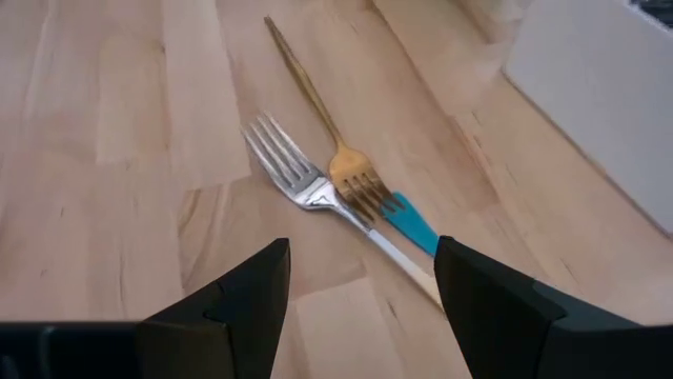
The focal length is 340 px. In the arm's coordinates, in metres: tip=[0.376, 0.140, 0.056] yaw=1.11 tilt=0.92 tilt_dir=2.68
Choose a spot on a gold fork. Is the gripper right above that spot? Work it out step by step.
Gold fork: at (317, 105)
Where the gripper would land: (355, 306)
Gap right in the picture ≈ -0.022 m
Gap up in the picture ≈ 0.135 m
Picture right, in the arm's axes = (cos(yaw), sin(yaw)) = (cos(1.11), sin(1.11)) = (0.445, 0.896)
Picture up, in the arm's axes = (-sin(yaw), cos(yaw)) = (-0.896, 0.445)
Move = gap right · picture right + gap up · picture up = -0.022 · (0.445, 0.896) + 0.135 · (-0.896, 0.445) = (-0.131, 0.040) m
Goal = tip + move = (0.376, 0.140) + (-0.131, 0.040) = (0.245, 0.180) m
Distance to move = √((-0.131)² + 0.040²) = 0.137 m
Lined up (within 0.02 m)? 0.137 ≥ 0.02, so no
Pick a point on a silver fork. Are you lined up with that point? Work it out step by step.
Silver fork: at (289, 170)
Where the gripper would land: (355, 306)
Gap right in the picture ≈ -0.037 m
Gap up in the picture ≈ 0.080 m
Picture right, in the arm's axes = (cos(yaw), sin(yaw)) = (cos(1.11), sin(1.11)) = (0.445, 0.896)
Picture up, in the arm's axes = (-sin(yaw), cos(yaw)) = (-0.896, 0.445)
Move = gap right · picture right + gap up · picture up = -0.037 · (0.445, 0.896) + 0.080 · (-0.896, 0.445) = (-0.088, 0.002) m
Goal = tip + move = (0.376, 0.140) + (-0.088, 0.002) = (0.288, 0.142) m
Distance to move = √((-0.088)² + 0.002²) = 0.088 m
Lined up (within 0.02 m)? 0.088 ≥ 0.02, so no
